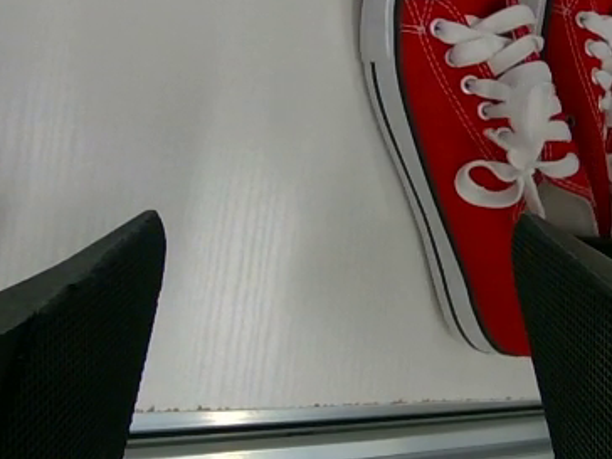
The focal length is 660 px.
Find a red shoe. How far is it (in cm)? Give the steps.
Pixel: (468, 110)
Edges: (391, 151), (555, 96)
Apparent size = √((555 − 391)² + (151 − 96)²) = 173 px
True size ≈ 8.4 cm
Distance = focal length × true size ÷ apparent size = 660 × 8.4 ÷ 173 = 32.0 cm
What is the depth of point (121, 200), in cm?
27.3
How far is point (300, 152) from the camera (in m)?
0.318
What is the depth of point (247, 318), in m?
0.302
